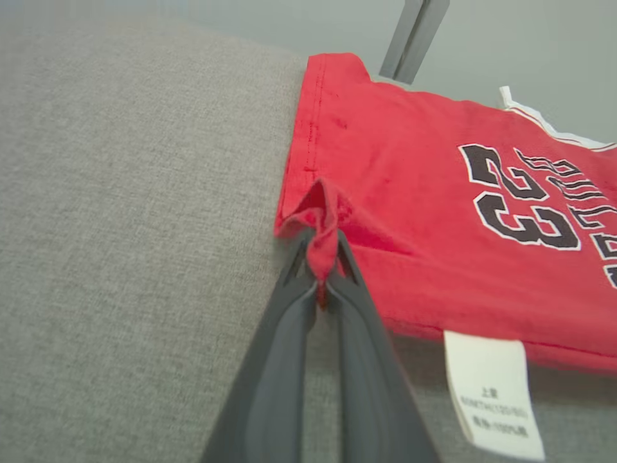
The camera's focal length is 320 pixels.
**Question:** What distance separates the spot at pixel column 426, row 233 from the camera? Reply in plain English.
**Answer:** The spot at pixel column 426, row 233 appears at a camera distance of 192 millimetres.

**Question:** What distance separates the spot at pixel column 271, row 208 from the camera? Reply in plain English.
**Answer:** The spot at pixel column 271, row 208 appears at a camera distance of 184 millimetres.

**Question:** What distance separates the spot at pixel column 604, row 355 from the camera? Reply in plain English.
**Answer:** The spot at pixel column 604, row 355 appears at a camera distance of 137 millimetres.

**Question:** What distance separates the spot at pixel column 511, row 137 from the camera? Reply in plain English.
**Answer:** The spot at pixel column 511, row 137 appears at a camera distance of 306 millimetres.

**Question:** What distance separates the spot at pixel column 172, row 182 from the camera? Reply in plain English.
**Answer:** The spot at pixel column 172, row 182 appears at a camera distance of 180 millimetres.

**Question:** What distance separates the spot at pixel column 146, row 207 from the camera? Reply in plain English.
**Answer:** The spot at pixel column 146, row 207 appears at a camera distance of 166 millimetres.

